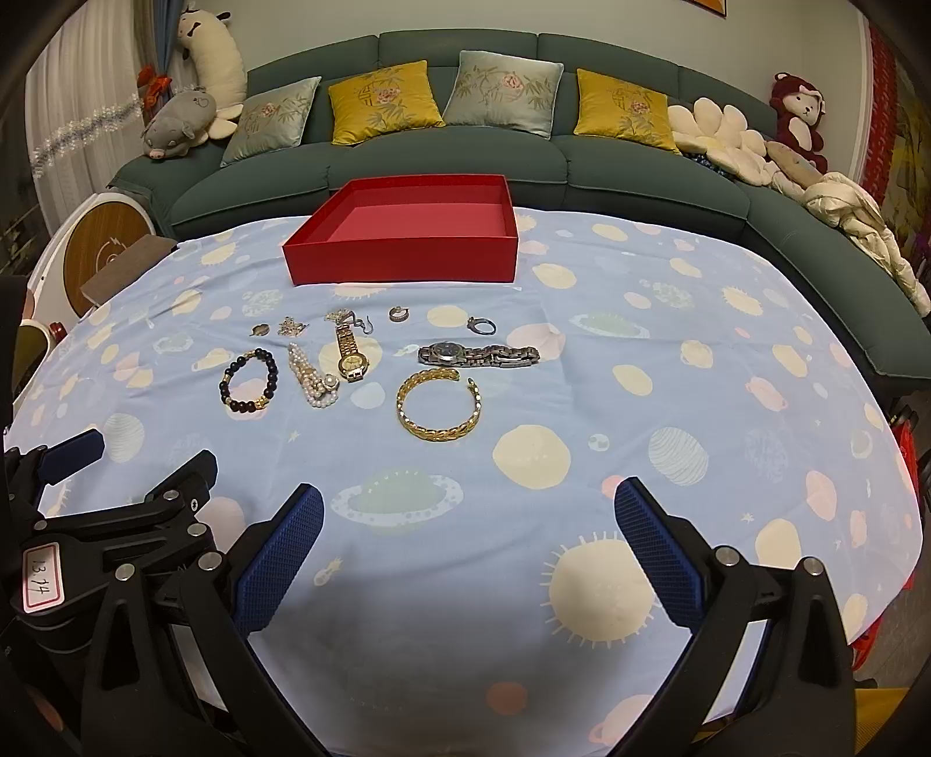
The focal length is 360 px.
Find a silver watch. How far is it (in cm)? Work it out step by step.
Location: (444, 353)
Opposite edges: (418, 352), (539, 359)
Size in pixels = sqrt((539 - 418)^2 + (359 - 352)^2) = 121 px
Physical size ≈ 9.2 cm
Distance from the camera = focal length * physical size / size in pixels = 360 * 9.2 / 121 = 27.4 cm
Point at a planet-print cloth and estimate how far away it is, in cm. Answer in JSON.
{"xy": [470, 602], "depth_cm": 15.3}
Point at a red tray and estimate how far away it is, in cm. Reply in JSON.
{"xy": [441, 227], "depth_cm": 44.2}
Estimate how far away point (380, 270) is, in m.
0.338
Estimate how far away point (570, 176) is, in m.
0.878
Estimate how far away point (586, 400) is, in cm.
24.2
